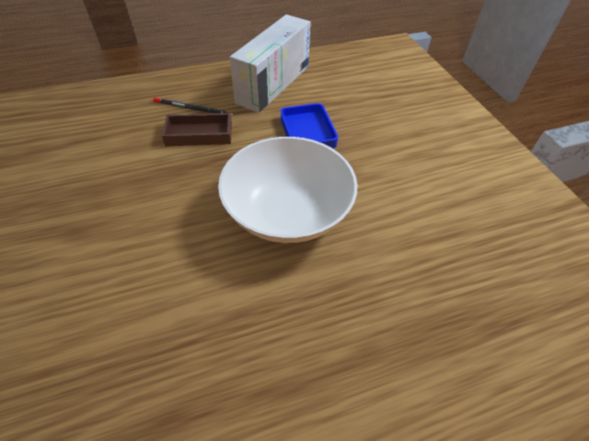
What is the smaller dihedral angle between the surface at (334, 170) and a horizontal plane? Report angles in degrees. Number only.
62

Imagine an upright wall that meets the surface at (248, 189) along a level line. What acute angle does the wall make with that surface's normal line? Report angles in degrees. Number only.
43

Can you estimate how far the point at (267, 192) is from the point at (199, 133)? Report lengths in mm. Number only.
130

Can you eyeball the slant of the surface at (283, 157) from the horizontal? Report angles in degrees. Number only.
57

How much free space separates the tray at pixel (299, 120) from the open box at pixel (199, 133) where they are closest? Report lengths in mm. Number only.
69

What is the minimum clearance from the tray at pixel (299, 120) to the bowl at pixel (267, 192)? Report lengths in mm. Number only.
35

